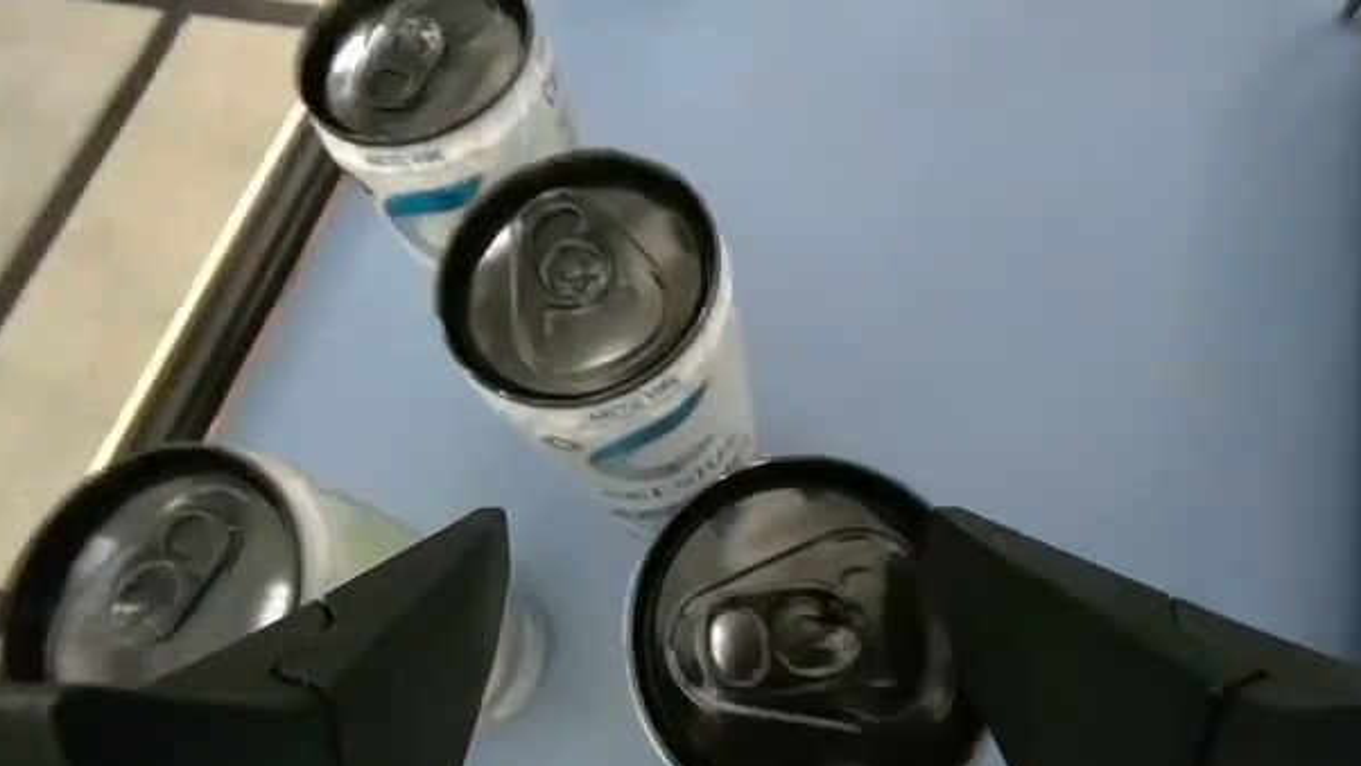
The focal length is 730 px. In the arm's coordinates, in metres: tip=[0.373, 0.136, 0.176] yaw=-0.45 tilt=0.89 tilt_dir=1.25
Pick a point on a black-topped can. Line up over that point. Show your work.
Black-topped can: pixel (792, 633)
Going straight down, the gripper lands at: (721, 553)
Offset right in the picture ~ 0.010 m
Offset up in the picture ~ -0.012 m
Picture right, in the arm's axes = (cos(yaw), sin(yaw)) = (cos(-0.45), sin(-0.45)) = (0.900, -0.435)
Picture up, in the arm's axes = (-sin(yaw), cos(yaw)) = (0.435, 0.900)
Move = offset right * picture right + offset up * picture up = 0.010 * (0.900, -0.435) + (-0.012) * (0.435, 0.900) = (0.004, -0.015) m
New position = tip + move = (0.373, 0.136) + (0.004, -0.015) = (0.377, 0.121) m
Length of the move = sqrt(0.004**2 + (-0.015)**2) = 0.016 m
Already lined up (within 0.02 m)? 0.016 < 0.02, so yes
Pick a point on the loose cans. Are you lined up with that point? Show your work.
Loose cans: pixel (579, 281)
Going straight down, the gripper lands at: (721, 553)
Offset right in the picture ~ -0.024 m
Offset up in the picture ~ 0.053 m
Picture right, in the arm's axes = (cos(yaw), sin(yaw)) = (cos(-0.45), sin(-0.45)) = (0.900, -0.435)
Picture up, in the arm's axes = (-sin(yaw), cos(yaw)) = (0.435, 0.900)
Move = offset right * picture right + offset up * picture up = -0.024 * (0.900, -0.435) + 0.053 * (0.435, 0.900) = (0.001, 0.058) m
New position = tip + move = (0.373, 0.136) + (0.001, 0.058) = (0.374, 0.194) m
Length of the move = sqrt(0.001**2 + 0.058**2) = 0.058 m
Lined up (within 0.02 m)? 0.058 >= 0.02, so no
